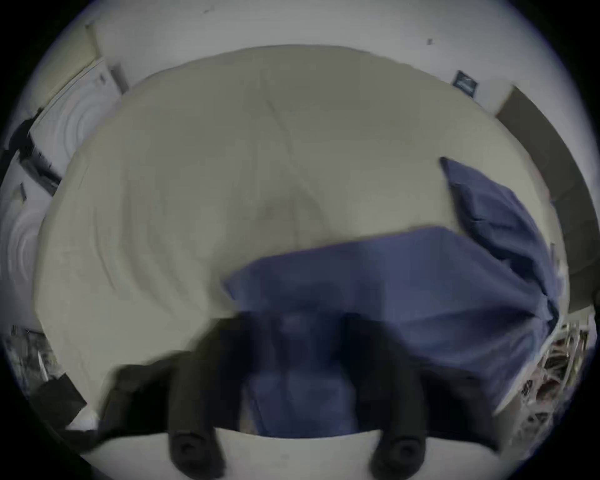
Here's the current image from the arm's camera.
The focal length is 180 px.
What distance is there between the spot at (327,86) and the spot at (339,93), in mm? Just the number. 35
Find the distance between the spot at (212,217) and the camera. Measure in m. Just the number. 0.131
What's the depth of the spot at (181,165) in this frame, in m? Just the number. 0.150
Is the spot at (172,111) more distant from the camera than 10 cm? Yes
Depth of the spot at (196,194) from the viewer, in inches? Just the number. 5.4
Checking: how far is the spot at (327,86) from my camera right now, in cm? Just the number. 21.3
